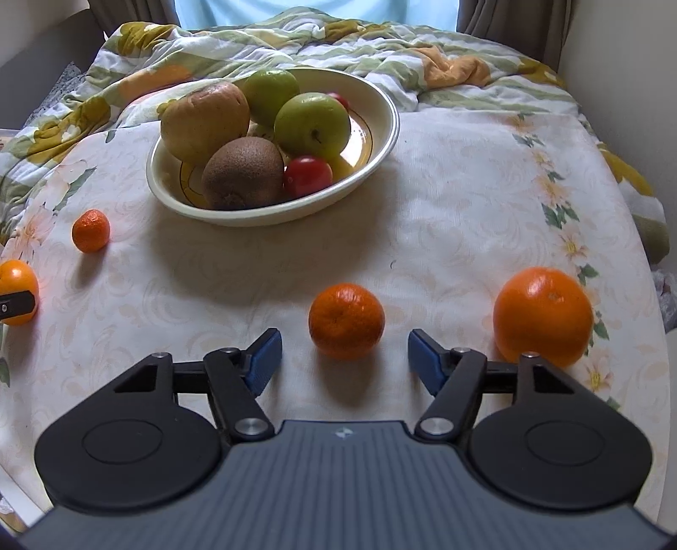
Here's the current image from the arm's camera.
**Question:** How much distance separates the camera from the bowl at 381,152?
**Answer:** approx. 7.5 inches

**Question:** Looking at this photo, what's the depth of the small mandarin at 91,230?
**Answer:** approx. 7.2 inches

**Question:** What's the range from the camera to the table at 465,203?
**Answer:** approx. 8.3 inches

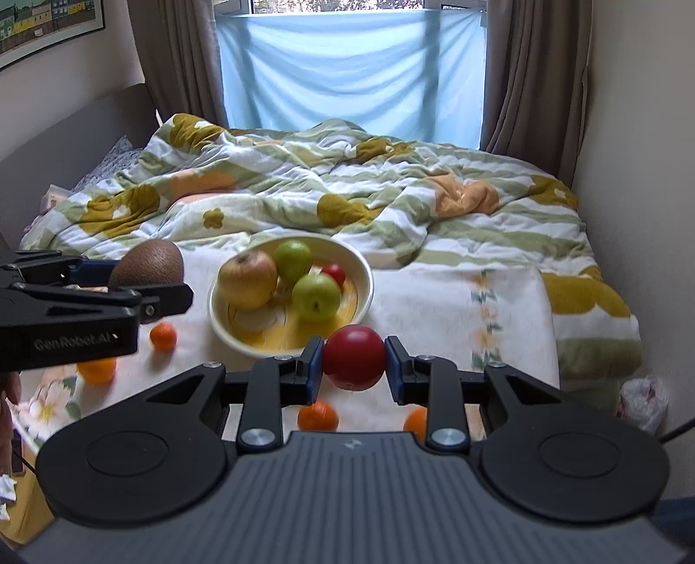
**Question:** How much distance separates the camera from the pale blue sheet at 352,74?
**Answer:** approx. 51.9 inches

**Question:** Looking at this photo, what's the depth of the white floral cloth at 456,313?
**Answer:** approx. 14.6 inches

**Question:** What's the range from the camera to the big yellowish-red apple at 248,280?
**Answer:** approx. 13.4 inches

